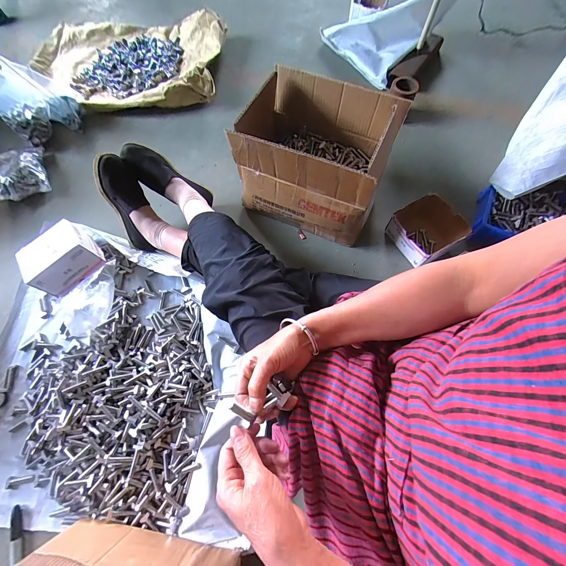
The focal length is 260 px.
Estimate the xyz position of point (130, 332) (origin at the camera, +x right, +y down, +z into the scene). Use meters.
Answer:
(-0.380, 0.124, 0.655)

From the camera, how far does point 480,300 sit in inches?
11.83

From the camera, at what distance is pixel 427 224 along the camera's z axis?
0.73 metres

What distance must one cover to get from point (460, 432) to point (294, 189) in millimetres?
566

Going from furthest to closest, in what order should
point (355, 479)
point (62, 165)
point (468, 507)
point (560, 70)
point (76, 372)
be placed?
point (62, 165) → point (560, 70) → point (76, 372) → point (355, 479) → point (468, 507)

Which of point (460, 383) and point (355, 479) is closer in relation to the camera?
point (460, 383)

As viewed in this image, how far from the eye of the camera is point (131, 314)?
68.5 centimetres

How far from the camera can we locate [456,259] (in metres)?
0.33

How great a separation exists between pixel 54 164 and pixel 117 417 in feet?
2.75

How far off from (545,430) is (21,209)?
1214 millimetres

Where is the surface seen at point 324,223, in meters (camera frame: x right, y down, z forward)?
(0.108, -0.155, 0.679)

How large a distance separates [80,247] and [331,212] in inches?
24.14

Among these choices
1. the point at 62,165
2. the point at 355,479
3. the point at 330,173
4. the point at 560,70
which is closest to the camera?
the point at 355,479

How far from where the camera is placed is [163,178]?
67.3 centimetres

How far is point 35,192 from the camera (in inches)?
32.04

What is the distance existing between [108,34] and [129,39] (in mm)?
89

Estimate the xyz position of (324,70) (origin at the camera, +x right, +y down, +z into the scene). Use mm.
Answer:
(175, -890, 1103)

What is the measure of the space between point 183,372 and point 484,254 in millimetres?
590

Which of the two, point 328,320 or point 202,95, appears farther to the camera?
point 202,95

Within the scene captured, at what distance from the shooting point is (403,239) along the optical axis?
68.9cm

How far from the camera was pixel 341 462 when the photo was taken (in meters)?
0.28

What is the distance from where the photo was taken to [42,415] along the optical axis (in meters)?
0.57

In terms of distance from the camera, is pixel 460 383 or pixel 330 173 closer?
pixel 460 383
